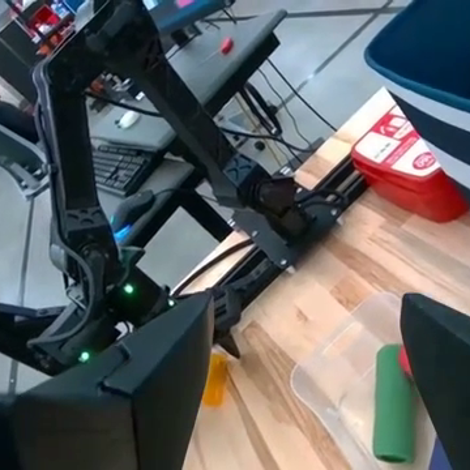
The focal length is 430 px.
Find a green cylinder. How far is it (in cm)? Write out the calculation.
Pixel: (393, 431)
Endpoints: (375, 404), (414, 404)
Apparent size = 414 − 375 = 39 px
Real size ≈ 3.6 cm
Distance = focal length × real size ÷ apparent size = 430 × 3.6 ÷ 39 = 39.7 cm
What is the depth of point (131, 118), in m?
1.19
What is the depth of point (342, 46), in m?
3.06
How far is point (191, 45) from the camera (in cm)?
131.1
